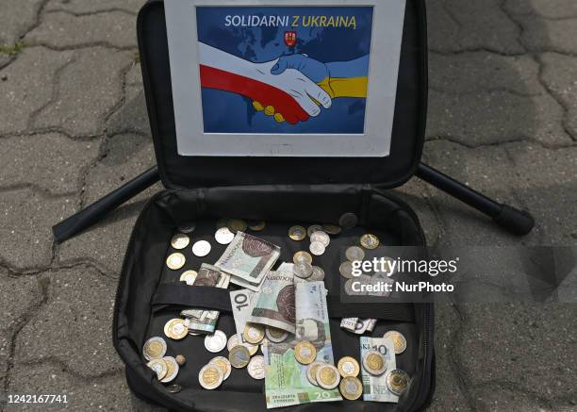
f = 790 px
The span of the black strap at pixel x=223, y=303 along its longest direction is 27.5cm.
The distance from the black strap at pixel x=223, y=303 to the black metal leg at pixel x=479, y=201 is 33.0cm.
The object referred to as the handshake illustration at pixel x=285, y=81 is roughly 17.4cm long.
